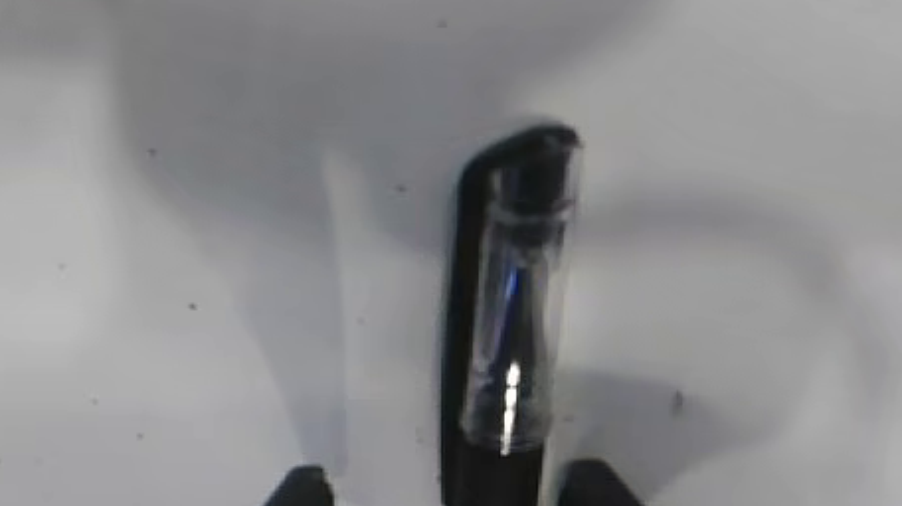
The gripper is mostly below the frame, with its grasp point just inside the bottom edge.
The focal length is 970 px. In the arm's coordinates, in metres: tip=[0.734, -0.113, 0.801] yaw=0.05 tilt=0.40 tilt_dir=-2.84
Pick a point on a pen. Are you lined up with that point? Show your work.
Pen: at (507, 366)
Where the gripper would land: (441, 491)
Error right in the picture ≈ 0.009 m
Error up in the picture ≈ 0.024 m
Picture right, in the arm's axes = (cos(yaw), sin(yaw)) = (cos(0.05), sin(0.05)) = (0.999, 0.050)
Picture up, in the arm's axes = (-sin(yaw), cos(yaw)) = (-0.050, 0.999)
Move = error right × picture right + error up × picture up = 0.009 × (0.999, 0.050) + 0.024 × (-0.050, 0.999) = (0.008, 0.024) m
New position = tip + move = (0.734, -0.113) + (0.008, 0.024) = (0.742, -0.089) m
Distance to move = √(0.008² + 0.024²) = 0.025 m
Lined up (within 0.02 m)? 0.025 ≥ 0.02, so no
